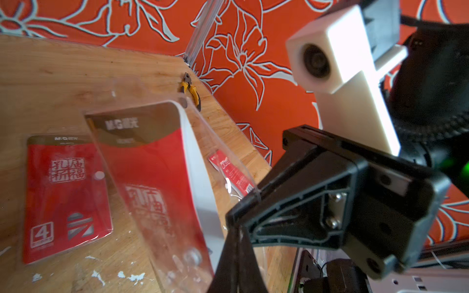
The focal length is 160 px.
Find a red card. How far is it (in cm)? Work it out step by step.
Pixel: (67, 219)
Edge pixels: (67, 249), (71, 135)
Size in the image = sqrt((71 - 67)^2 + (249 - 135)^2) = 114 px
Physical size ≈ 16.0 cm
Depth = focal length * physical size / size in the image = 160 * 16.0 / 114 = 22.5 cm
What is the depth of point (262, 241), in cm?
10.6
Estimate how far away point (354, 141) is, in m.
0.118
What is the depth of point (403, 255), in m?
0.095
